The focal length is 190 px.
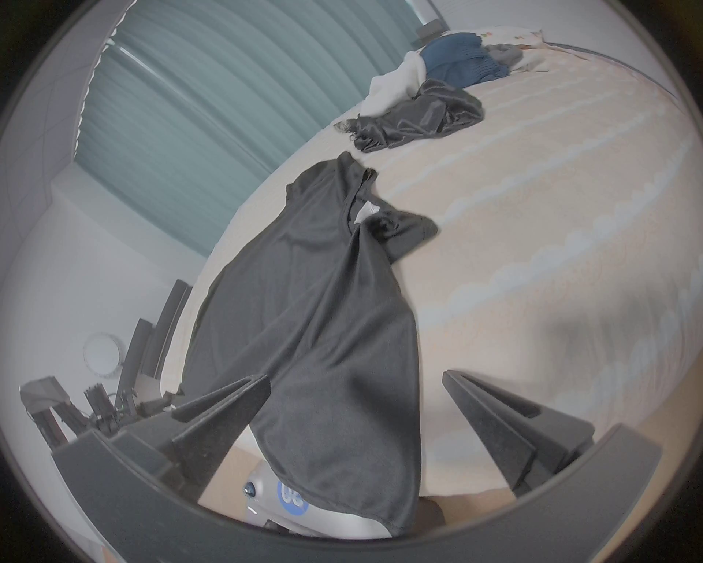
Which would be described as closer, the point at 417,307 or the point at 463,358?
the point at 463,358

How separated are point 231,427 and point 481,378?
0.119 meters

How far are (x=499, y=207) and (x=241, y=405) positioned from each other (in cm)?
20.1

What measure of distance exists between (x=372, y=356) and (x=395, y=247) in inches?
3.46

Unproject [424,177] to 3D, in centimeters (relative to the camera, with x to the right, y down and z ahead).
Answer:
(8.0, -11.4, 18.5)

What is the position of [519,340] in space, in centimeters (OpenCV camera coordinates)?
(8.7, 3.0, 7.6)

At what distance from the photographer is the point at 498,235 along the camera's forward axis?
108mm

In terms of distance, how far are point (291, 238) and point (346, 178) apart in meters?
0.127

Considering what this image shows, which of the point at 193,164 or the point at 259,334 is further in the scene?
the point at 193,164

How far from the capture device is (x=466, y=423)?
0.073m

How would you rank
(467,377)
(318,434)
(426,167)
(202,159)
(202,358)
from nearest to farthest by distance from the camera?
(467,377) < (318,434) < (426,167) < (202,358) < (202,159)

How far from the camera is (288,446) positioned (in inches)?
4.45

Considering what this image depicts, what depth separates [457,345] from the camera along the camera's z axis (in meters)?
0.095

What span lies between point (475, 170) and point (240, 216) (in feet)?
3.986

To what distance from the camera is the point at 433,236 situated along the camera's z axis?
0.142 metres

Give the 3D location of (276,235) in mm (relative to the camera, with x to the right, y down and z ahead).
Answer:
(-141, -88, 343)

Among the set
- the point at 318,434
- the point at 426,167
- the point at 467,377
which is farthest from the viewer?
the point at 426,167

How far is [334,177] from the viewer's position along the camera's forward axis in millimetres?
298

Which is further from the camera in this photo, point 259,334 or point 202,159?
point 202,159

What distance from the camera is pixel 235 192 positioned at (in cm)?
161.1

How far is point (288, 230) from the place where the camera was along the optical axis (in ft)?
1.037

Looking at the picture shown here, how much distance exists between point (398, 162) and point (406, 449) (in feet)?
0.977

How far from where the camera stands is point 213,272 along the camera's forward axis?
0.689 m
